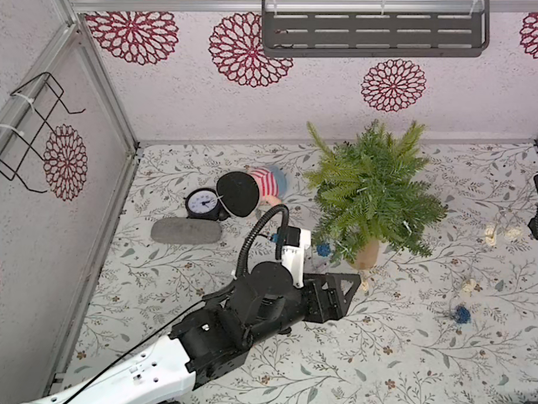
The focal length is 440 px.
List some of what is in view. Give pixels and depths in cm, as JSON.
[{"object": "black alarm clock", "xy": [200, 203], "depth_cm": 107.2}, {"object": "small green christmas tree", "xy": [371, 193], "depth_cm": 74.9}, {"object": "grey fabric glasses case", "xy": [174, 230], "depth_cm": 101.8}]
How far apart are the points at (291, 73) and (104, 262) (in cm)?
63.6
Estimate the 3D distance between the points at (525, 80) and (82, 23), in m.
1.082
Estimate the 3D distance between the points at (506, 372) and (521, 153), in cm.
62.5
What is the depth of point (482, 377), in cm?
84.2
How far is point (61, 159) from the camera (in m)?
0.959
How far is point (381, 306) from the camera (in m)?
0.932
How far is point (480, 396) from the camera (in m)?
0.821
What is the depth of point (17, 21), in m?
0.808
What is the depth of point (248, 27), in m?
1.013
